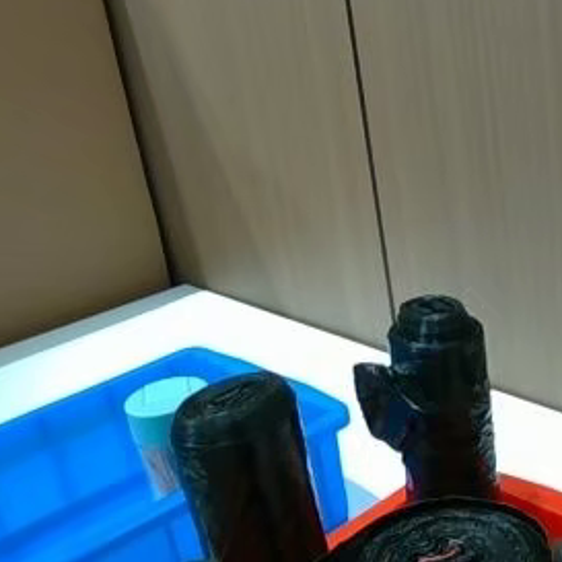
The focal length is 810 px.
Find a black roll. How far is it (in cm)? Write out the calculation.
Position in the image: (425, 402)
Endpoints: (361, 404), (488, 394)
Size in pixels = sqrt((488 - 361)^2 + (404 - 394)^2) = 127 px
True size: about 5.2 cm
Depth = focal length * true size / size in pixels = 810 * 5.2 / 127 = 33.2 cm
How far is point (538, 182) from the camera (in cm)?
51.8
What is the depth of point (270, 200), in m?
0.77
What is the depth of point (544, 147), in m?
0.50
